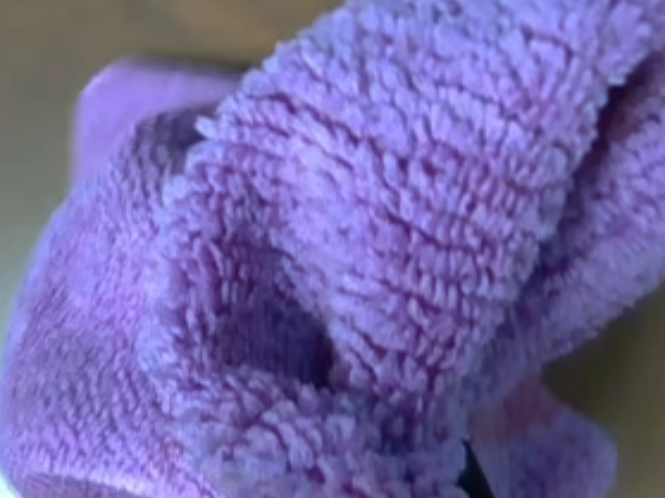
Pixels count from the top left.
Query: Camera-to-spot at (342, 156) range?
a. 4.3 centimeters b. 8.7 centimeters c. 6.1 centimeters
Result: b
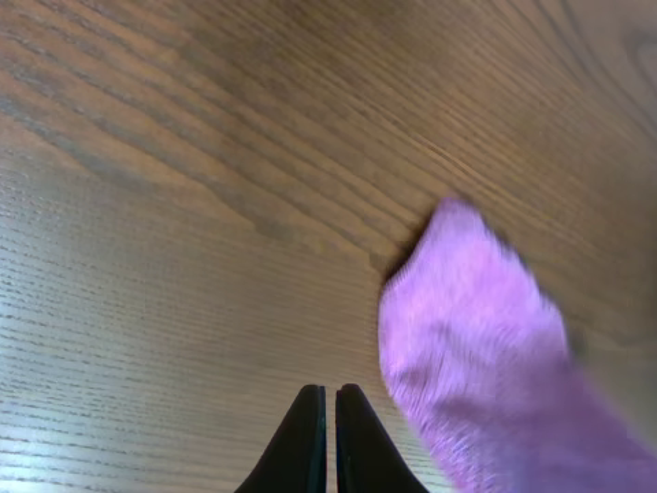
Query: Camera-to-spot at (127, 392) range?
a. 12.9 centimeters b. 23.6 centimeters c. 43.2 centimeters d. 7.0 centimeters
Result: b
